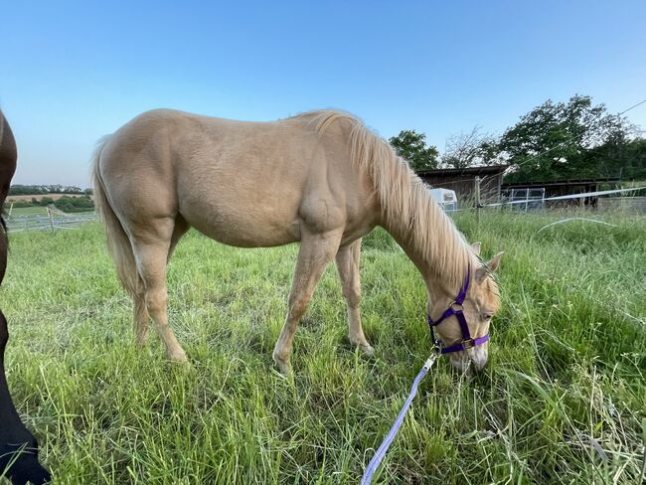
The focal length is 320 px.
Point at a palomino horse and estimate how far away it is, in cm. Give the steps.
Position in the image: (277, 208)
Edges: (92, 172), (498, 261)
Size in pixels = sqrt((498 - 92)**2 + (261 - 172)**2) = 416 px
Real size ~ 190.0 cm
Distance from the camera = focal length * real size / size in pixels = 320 * 190.0 / 416 = 146.2 cm
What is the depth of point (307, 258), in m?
1.48
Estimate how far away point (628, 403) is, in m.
1.07
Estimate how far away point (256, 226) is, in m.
1.46
